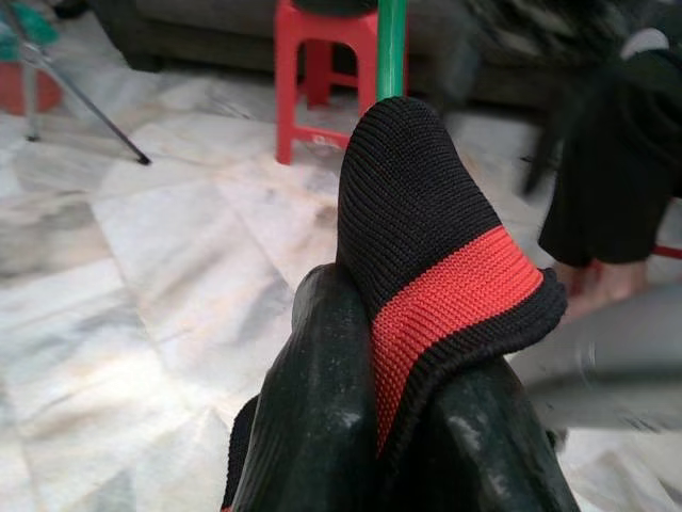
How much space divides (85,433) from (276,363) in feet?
3.077

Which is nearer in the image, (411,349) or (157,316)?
(411,349)

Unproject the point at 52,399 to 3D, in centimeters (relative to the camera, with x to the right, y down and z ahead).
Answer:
(-58.0, 28.9, 84.3)

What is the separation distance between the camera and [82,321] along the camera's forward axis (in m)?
0.948

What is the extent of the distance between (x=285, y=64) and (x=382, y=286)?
1.170 meters

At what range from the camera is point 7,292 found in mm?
993

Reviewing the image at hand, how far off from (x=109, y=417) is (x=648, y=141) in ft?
3.308

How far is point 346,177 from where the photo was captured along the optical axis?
0.084m

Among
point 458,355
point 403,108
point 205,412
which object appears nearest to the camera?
point 458,355

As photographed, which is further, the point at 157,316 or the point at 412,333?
the point at 157,316

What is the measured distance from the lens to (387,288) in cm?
6.9

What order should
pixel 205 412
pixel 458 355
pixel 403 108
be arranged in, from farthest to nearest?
pixel 205 412, pixel 403 108, pixel 458 355

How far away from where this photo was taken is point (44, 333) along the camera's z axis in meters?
0.930

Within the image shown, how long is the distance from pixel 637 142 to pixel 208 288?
0.872 metres

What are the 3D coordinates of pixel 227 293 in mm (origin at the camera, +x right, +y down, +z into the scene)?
(-275, 94, 1007)

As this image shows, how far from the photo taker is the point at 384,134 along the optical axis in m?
0.079

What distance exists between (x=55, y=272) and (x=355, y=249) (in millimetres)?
1184

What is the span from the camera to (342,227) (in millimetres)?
83

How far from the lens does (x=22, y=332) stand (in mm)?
932

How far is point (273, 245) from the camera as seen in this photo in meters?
1.104

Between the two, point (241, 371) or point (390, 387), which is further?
point (241, 371)

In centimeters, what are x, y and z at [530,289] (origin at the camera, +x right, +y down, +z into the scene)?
(2.8, 0.5, 6.5)
